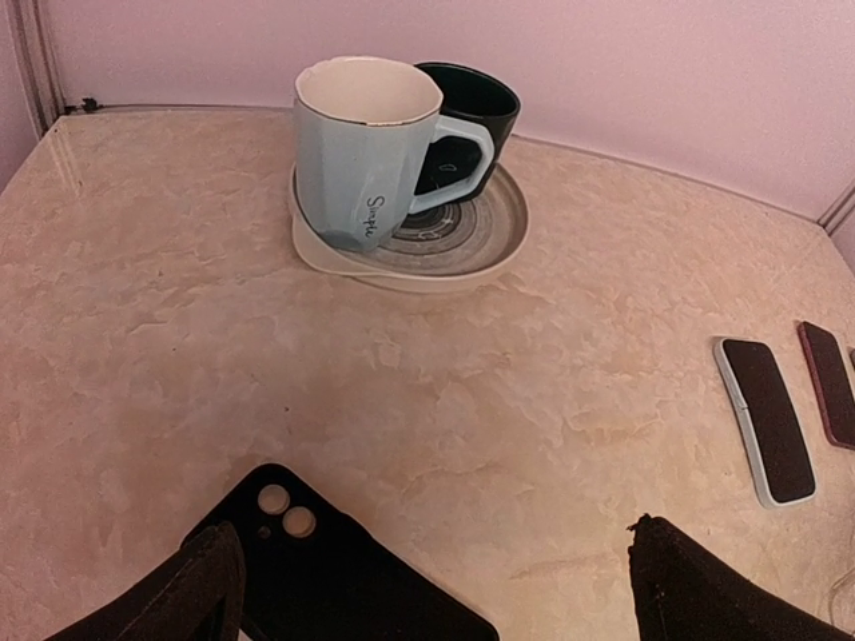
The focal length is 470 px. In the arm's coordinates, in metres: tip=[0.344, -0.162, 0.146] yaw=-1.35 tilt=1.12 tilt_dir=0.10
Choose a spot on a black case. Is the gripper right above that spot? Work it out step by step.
Black case: at (325, 586)
Going straight down, the gripper lands at: (370, 594)
Error right in the image ≈ -0.022 m
Error up in the image ≈ 0.003 m
Image right, in the arm's axes = (cos(yaw), sin(yaw)) = (cos(-1.35), sin(-1.35)) = (0.219, -0.976)
Image up, in the arm's axes = (-sin(yaw), cos(yaw)) = (0.976, 0.219)
Move = error right · image right + error up · image up = -0.022 · (0.219, -0.976) + 0.003 · (0.976, 0.219) = (-0.002, 0.022) m
New position = tip + move = (0.344, -0.162) + (-0.002, 0.022) = (0.342, -0.140) m
Length of the move = √((-0.002)² + 0.022²) = 0.022 m
Lined up (within 0.02 m)? 0.022 ≥ 0.02, so no
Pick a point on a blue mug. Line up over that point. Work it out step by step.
Blue mug: at (366, 179)
Going straight down, the gripper lands at: (370, 594)
Error right in the image ≈ -0.021 m
Error up in the image ≈ 0.194 m
Image right, in the arm's axes = (cos(yaw), sin(yaw)) = (cos(-1.35), sin(-1.35)) = (0.219, -0.976)
Image up, in the arm's axes = (-sin(yaw), cos(yaw)) = (0.976, 0.219)
Move = error right · image right + error up · image up = -0.021 · (0.219, -0.976) + 0.194 · (0.976, 0.219) = (0.185, 0.063) m
New position = tip + move = (0.344, -0.162) + (0.185, 0.063) = (0.529, -0.099) m
Length of the move = √(0.185² + 0.063²) = 0.195 m
Already lined up (within 0.02 m)? 0.195 ≥ 0.02, so no
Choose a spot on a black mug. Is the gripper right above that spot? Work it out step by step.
Black mug: at (476, 96)
Going straight down, the gripper lands at: (370, 594)
Error right in the image ≈ 0.055 m
Error up in the image ≈ 0.337 m
Image right, in the arm's axes = (cos(yaw), sin(yaw)) = (cos(-1.35), sin(-1.35)) = (0.219, -0.976)
Image up, in the arm's axes = (-sin(yaw), cos(yaw)) = (0.976, 0.219)
Move = error right · image right + error up · image up = 0.055 · (0.219, -0.976) + 0.337 · (0.976, 0.219) = (0.341, 0.020) m
New position = tip + move = (0.344, -0.162) + (0.341, 0.020) = (0.685, -0.142) m
Length of the move = √(0.341² + 0.020²) = 0.342 m
Lined up (within 0.02 m)? 0.342 ≥ 0.02, so no
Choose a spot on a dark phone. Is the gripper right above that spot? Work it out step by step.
Dark phone: at (779, 457)
Going straight down, the gripper lands at: (370, 594)
Error right in the image ≈ 0.309 m
Error up in the image ≈ 0.069 m
Image right, in the arm's axes = (cos(yaw), sin(yaw)) = (cos(-1.35), sin(-1.35)) = (0.219, -0.976)
Image up, in the arm's axes = (-sin(yaw), cos(yaw)) = (0.976, 0.219)
Move = error right · image right + error up · image up = 0.309 · (0.219, -0.976) + 0.069 · (0.976, 0.219) = (0.135, -0.286) m
New position = tip + move = (0.344, -0.162) + (0.135, -0.286) = (0.479, -0.448) m
Length of the move = √(0.135² + (-0.286)²) = 0.316 m
Lined up (within 0.02 m)? 0.316 ≥ 0.02, so no
